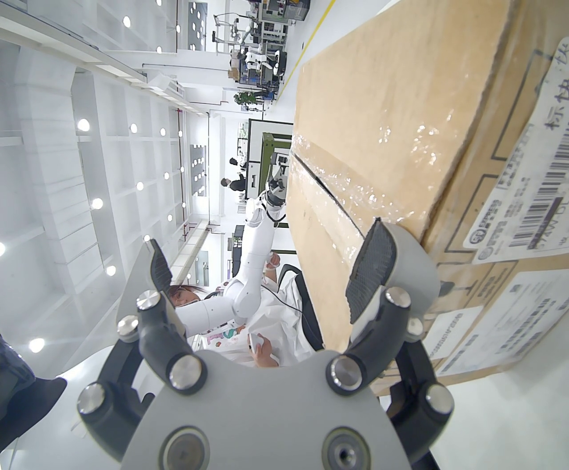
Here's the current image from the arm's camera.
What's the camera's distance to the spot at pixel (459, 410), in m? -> 0.20
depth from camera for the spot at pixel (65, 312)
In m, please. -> 3.82
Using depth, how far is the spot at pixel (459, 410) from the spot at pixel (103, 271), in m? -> 6.19
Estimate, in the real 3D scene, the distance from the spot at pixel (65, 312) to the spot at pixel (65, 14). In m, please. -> 5.40
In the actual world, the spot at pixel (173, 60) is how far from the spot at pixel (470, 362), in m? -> 7.44
